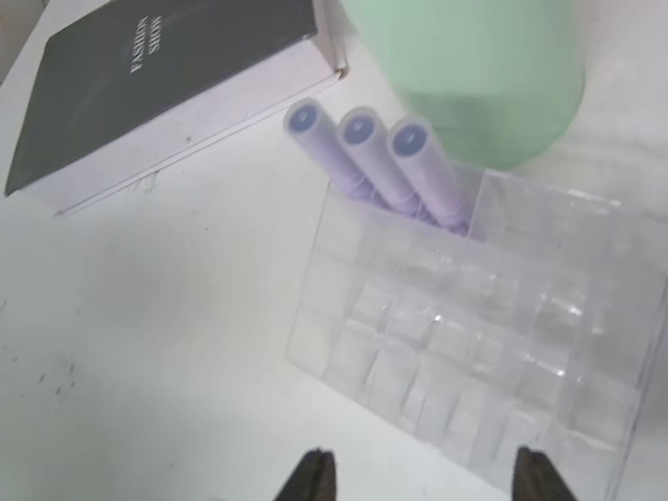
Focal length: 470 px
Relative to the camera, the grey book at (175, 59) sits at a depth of 14.1 inches.
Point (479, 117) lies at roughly 8.3 inches from the camera.
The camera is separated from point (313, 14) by 11.8 inches.
